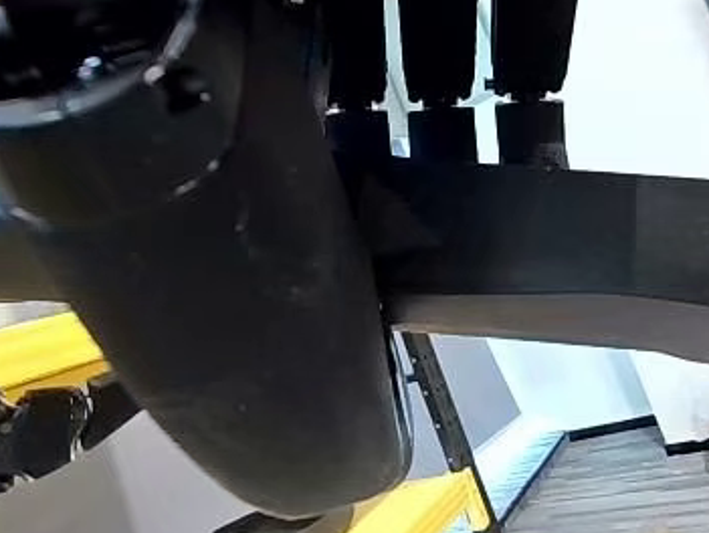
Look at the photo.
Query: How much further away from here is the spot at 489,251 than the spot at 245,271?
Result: Around 0.9 inches, I think.
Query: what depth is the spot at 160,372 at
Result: I'd estimate 2.9 inches.
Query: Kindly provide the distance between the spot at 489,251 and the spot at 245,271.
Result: I'd say 1.5 inches.
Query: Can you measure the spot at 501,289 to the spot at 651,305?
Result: 0.8 inches
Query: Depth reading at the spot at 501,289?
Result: 3.4 inches or so.
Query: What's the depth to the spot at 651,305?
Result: It's roughly 3.4 inches from the lens.
